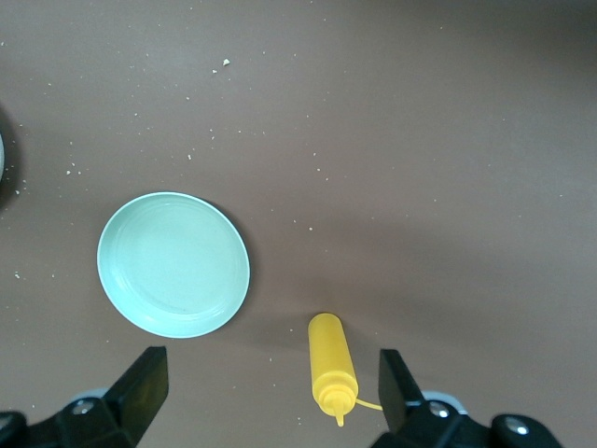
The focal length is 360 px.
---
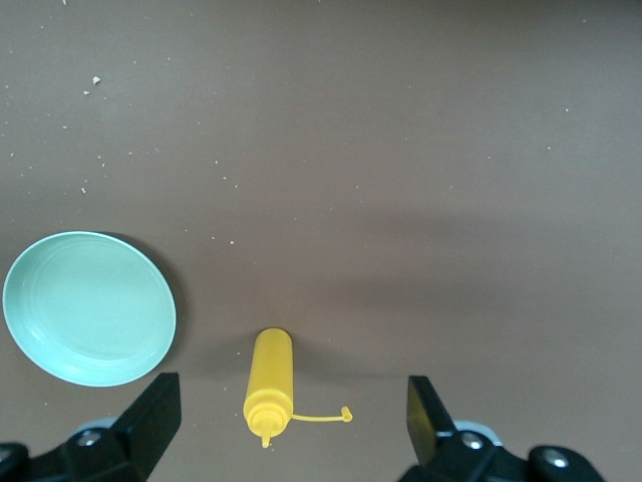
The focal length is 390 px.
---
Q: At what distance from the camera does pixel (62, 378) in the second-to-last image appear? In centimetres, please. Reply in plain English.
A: Pixel (62, 378) in the second-to-last image sits about 53.6 cm away.
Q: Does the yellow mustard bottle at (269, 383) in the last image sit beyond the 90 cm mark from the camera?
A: no
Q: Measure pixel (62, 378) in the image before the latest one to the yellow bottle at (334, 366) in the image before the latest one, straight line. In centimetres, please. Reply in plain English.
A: It's about 43.0 cm.
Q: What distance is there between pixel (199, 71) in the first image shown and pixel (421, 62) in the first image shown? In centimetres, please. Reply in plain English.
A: Best guess: 26.5 cm.
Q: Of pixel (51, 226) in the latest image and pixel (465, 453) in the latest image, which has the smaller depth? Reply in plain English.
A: Closer: pixel (465, 453) in the latest image
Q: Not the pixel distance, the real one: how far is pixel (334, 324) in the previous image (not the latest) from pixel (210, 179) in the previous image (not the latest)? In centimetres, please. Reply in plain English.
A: Approximately 24.6 cm.
